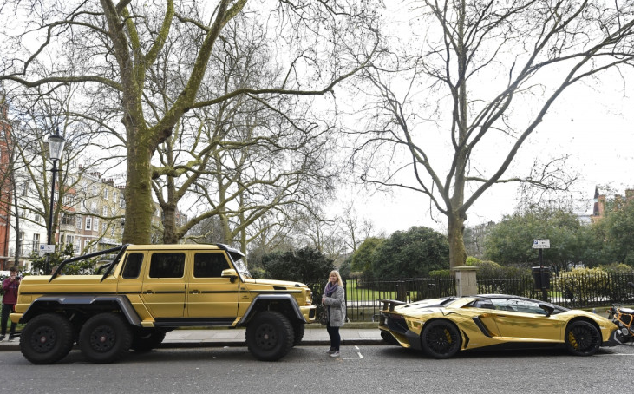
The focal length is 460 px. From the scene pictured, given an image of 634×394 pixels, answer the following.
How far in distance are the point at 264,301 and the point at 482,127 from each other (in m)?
12.5

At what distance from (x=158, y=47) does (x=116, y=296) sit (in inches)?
345

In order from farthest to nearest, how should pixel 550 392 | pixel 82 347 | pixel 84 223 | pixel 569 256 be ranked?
pixel 84 223 → pixel 569 256 → pixel 82 347 → pixel 550 392

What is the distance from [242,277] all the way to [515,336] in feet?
18.8

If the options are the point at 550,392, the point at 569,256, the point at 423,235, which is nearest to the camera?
the point at 550,392

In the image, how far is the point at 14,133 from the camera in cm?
2317

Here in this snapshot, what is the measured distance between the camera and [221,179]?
1166 inches

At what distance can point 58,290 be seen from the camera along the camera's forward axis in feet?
30.0

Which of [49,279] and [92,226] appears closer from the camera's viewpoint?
[49,279]

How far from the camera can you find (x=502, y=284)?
1746 cm

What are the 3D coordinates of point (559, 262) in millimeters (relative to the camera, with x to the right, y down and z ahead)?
(23377, 6308, 44160)

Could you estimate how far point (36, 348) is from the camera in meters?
8.84

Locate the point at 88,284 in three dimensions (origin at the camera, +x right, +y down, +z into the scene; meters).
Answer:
(-4.57, 1.75, 9.21)

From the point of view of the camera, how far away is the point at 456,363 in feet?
28.7

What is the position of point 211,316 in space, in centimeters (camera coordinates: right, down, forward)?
(-212, 239, 921)

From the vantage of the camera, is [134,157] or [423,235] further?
[423,235]

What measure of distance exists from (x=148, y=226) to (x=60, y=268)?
13.6ft

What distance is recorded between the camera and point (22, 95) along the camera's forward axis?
12534 mm

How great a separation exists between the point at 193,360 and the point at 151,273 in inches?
77.0

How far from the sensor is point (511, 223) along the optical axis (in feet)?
151

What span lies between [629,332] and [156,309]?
34.3ft

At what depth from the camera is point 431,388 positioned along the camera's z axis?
21.9 feet

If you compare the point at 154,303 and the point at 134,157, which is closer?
the point at 154,303
